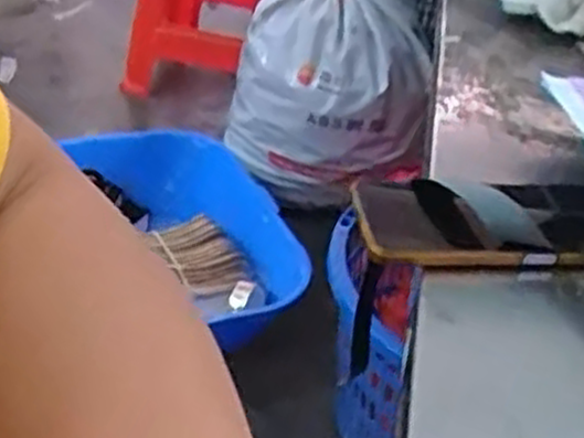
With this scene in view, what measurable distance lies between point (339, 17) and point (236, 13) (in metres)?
1.147

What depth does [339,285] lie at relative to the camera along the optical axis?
1.161 meters

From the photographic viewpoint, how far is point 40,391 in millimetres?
227

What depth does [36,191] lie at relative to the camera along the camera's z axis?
0.255 meters

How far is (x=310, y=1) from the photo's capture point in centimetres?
154.1

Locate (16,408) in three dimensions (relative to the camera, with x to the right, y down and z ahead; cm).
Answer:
(-7.3, 5.0, 23.3)

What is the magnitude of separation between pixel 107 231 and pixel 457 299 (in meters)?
0.279

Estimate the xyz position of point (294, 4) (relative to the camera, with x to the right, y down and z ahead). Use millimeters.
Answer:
(4, -392, 1583)

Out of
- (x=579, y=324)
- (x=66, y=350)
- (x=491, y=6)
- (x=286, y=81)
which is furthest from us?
(x=286, y=81)

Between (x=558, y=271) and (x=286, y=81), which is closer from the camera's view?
(x=558, y=271)

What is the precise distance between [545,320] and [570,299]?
0.023 meters

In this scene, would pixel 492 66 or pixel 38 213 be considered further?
pixel 492 66

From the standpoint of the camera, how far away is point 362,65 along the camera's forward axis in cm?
154.6

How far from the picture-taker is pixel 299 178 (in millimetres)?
1676

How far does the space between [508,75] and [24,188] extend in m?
0.528

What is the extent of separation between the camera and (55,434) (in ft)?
0.718

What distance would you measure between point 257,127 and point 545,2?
3.055 feet

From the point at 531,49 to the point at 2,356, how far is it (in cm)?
65.4

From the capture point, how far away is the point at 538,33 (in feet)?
2.598

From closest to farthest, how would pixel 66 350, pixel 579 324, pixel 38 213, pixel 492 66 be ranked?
pixel 66 350, pixel 38 213, pixel 579 324, pixel 492 66

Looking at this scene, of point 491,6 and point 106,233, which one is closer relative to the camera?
point 106,233

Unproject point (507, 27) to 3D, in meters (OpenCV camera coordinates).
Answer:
(0.202, -0.181, 0.815)

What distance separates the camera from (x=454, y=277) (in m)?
0.493
